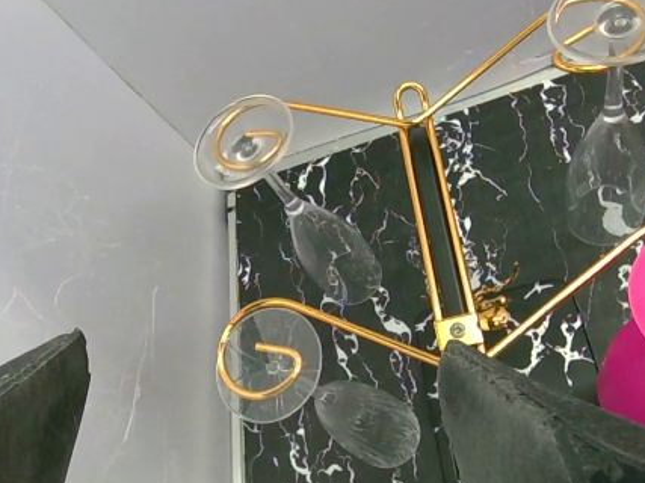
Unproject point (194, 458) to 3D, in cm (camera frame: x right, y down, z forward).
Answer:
(-12.9, 21.9, 57.7)

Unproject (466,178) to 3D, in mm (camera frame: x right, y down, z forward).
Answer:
(148, -64, 639)

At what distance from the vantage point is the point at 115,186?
0.571 metres

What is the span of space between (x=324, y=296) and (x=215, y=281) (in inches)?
5.58

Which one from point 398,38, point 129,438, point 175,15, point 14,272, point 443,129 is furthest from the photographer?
point 443,129

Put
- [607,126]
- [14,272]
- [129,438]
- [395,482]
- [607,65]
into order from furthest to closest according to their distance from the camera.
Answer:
[395,482] → [129,438] → [14,272] → [607,126] → [607,65]

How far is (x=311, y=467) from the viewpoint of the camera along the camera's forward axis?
0.563m

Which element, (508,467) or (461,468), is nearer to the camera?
(508,467)

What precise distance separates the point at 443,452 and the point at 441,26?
1.357 feet

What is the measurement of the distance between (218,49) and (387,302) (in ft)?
1.034

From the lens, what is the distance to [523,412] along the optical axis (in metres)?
0.100

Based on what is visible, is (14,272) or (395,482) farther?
(395,482)

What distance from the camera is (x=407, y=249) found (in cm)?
62.8

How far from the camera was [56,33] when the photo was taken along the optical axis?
21.45 inches

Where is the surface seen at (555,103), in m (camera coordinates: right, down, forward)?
(0.236, -0.140, 0.637)

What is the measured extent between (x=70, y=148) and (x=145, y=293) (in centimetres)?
15.4

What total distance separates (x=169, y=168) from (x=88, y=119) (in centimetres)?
13.4

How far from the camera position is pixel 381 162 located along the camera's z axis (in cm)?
68.9

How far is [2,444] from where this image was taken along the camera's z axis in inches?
3.76

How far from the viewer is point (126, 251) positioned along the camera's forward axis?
56.0 centimetres

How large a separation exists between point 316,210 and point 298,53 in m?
0.254

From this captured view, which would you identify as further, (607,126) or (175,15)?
(175,15)

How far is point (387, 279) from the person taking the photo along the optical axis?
2.037ft
